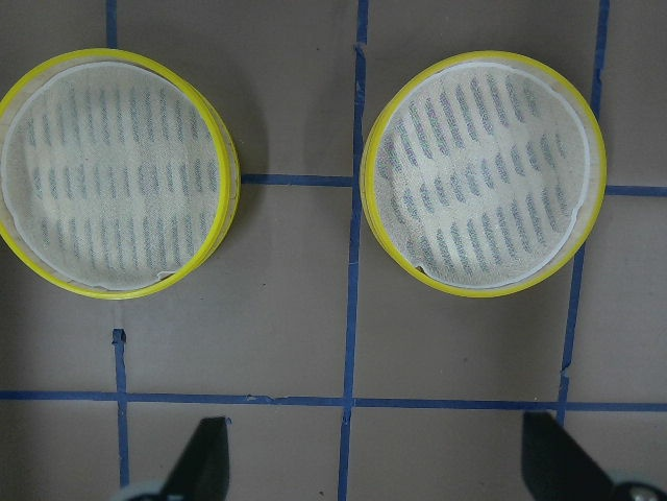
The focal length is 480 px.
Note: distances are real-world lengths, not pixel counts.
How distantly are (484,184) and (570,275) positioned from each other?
0.475ft

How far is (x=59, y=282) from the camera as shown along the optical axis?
44.1cm

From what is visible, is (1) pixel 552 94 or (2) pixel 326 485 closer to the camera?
(1) pixel 552 94

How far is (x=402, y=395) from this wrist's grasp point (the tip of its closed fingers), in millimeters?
390

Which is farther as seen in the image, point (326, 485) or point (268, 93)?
point (326, 485)

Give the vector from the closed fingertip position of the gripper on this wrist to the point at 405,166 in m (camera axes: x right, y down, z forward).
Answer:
(0.057, -0.139, 0.312)

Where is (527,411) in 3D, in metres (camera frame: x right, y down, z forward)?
(0.213, 0.178, 0.536)

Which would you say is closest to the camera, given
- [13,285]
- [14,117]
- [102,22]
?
[14,117]

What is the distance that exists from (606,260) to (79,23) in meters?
0.585

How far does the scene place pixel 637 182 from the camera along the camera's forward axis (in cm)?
50.2

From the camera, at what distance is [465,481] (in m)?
0.549

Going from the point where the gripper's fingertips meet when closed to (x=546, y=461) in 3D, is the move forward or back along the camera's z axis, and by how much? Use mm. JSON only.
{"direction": "back", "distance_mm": 32}

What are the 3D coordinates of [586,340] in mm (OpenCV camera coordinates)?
(272, 98, 526)

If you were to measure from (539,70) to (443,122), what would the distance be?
9.3cm

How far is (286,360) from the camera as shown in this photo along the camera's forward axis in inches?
20.61

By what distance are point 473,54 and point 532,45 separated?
8.6 cm

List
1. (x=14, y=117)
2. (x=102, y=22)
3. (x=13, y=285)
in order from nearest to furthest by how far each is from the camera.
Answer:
(x=14, y=117)
(x=102, y=22)
(x=13, y=285)

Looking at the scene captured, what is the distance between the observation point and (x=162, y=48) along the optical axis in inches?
18.58

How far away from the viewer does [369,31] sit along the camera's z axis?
1.557 feet

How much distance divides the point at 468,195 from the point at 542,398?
0.245 meters

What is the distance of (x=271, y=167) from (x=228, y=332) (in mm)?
180

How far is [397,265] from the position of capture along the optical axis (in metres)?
0.512

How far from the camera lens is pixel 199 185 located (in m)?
0.466

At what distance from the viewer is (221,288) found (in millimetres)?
510

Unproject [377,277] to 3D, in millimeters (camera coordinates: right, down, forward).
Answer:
(44, 28, 512)

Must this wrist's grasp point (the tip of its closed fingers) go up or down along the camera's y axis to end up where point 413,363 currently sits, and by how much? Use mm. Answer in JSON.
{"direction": "down", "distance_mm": 65}

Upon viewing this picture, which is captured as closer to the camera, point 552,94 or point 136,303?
point 552,94
